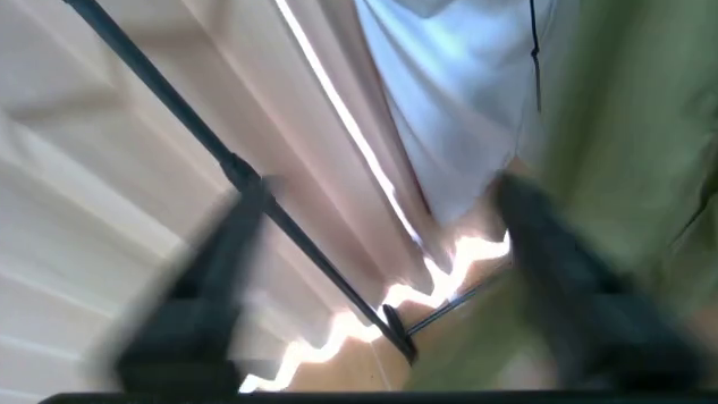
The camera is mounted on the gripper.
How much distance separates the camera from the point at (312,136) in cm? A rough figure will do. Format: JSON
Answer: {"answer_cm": 75}
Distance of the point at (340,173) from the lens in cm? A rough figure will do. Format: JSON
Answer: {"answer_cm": 83}
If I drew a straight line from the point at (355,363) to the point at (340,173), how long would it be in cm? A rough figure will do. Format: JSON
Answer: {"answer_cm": 70}
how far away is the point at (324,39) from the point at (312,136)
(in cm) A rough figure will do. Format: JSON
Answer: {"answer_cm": 20}
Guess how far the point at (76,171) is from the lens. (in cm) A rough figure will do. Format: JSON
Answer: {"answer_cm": 59}
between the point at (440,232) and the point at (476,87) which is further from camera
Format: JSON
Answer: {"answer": "point at (440,232)"}
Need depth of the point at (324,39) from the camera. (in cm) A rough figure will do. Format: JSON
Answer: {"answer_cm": 61}
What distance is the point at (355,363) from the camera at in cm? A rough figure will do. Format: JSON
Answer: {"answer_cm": 121}
